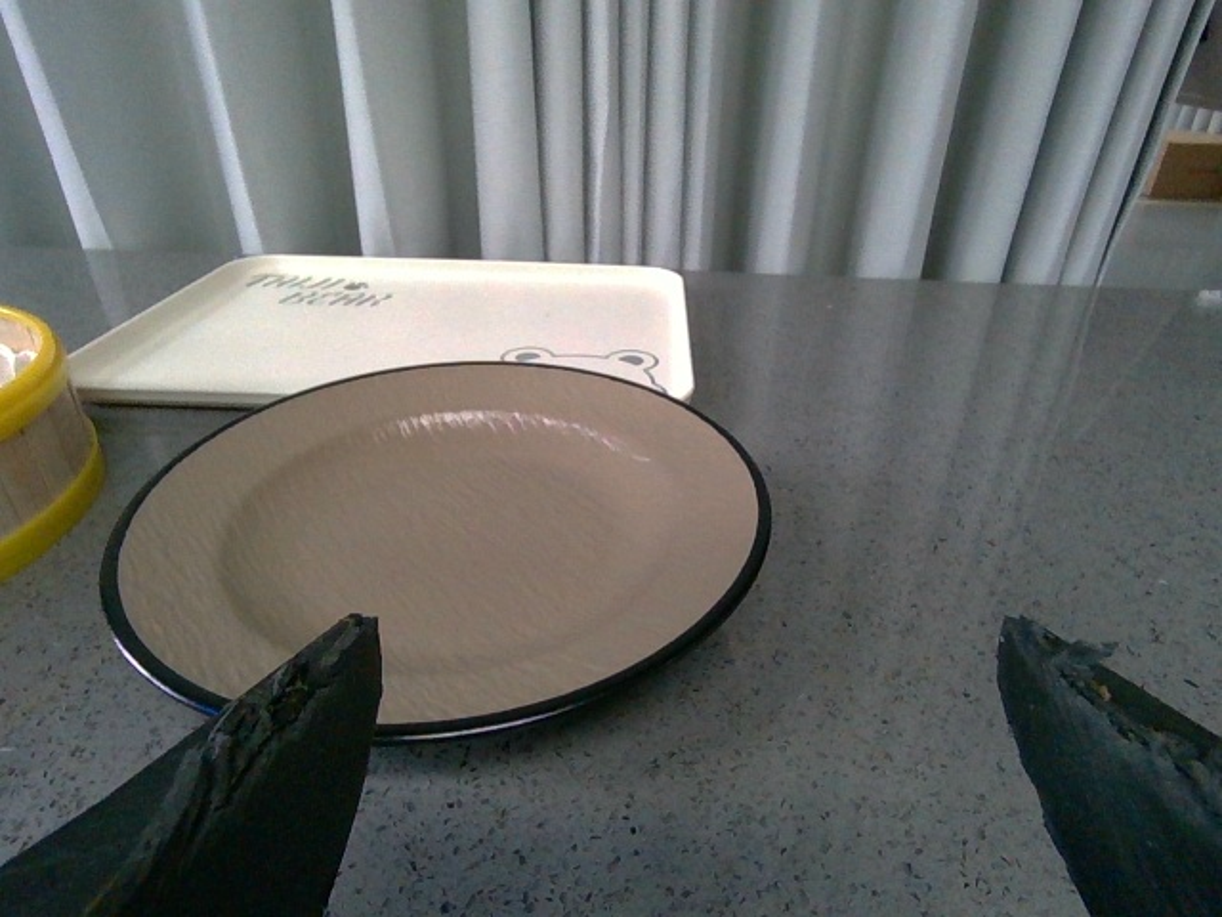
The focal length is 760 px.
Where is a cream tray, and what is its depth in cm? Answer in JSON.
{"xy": [403, 316], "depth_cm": 57.6}
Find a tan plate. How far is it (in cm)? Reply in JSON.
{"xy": [442, 526], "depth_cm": 30.6}
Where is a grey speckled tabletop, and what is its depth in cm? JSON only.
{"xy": [955, 497], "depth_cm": 36.7}
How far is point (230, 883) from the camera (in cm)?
6.8
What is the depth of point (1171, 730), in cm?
7.6
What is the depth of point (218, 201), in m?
0.719
